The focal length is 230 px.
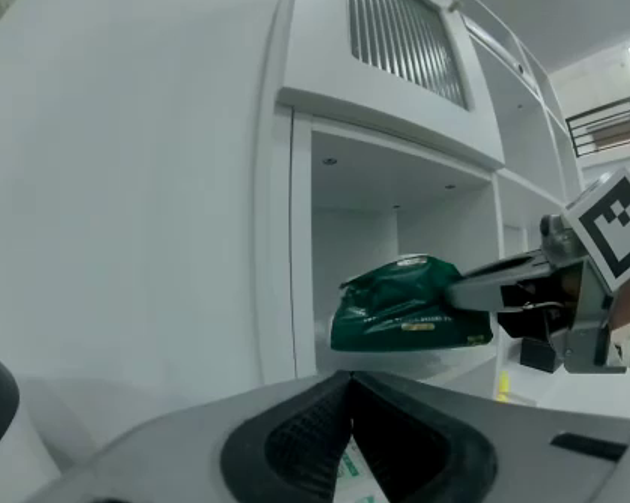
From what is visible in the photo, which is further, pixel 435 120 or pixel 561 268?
pixel 435 120

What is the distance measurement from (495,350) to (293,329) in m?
0.28

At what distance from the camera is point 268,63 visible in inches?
6.10

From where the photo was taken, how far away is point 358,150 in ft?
0.66

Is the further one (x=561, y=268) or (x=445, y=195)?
(x=445, y=195)

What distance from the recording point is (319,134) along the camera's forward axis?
17.4cm

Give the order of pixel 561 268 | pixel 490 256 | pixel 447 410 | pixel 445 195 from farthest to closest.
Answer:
pixel 445 195, pixel 490 256, pixel 561 268, pixel 447 410

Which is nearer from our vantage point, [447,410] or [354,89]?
[447,410]

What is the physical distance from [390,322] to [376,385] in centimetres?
12.9

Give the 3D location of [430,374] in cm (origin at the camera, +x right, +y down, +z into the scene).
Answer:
(12.4, 13.6, 20.8)

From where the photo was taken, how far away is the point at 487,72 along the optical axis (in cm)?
36.1

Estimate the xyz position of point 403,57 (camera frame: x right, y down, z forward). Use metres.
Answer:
(0.089, -0.217, 0.196)

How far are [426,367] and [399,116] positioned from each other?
0.872ft

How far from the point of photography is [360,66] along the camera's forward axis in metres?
0.17

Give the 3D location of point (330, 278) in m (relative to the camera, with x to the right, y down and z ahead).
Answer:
(0.028, 0.051, 0.423)

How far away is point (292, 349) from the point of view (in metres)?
0.15

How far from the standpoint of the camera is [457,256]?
0.31m

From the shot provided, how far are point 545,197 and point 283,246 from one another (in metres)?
0.51

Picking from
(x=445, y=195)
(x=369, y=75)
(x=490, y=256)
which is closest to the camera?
(x=369, y=75)

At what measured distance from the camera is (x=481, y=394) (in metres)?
0.24

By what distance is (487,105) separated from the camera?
234mm

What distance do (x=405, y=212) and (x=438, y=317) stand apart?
0.920 feet

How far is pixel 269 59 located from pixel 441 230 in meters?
0.33
